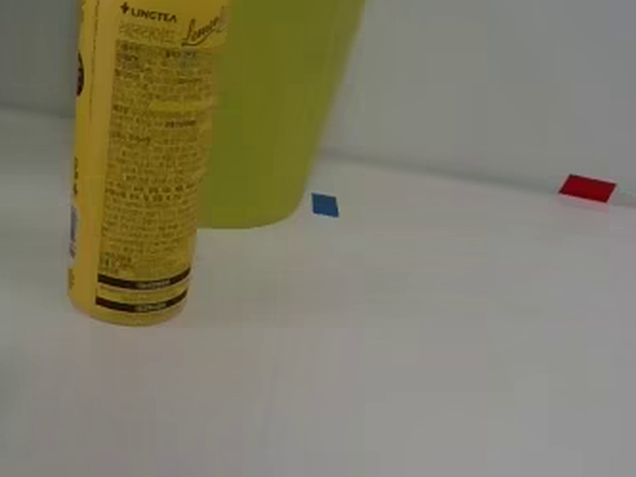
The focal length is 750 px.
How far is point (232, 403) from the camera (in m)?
0.340
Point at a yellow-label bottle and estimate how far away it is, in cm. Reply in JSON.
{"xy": [153, 25], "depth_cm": 29.4}
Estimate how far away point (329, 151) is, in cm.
63.9
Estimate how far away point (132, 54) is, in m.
0.300
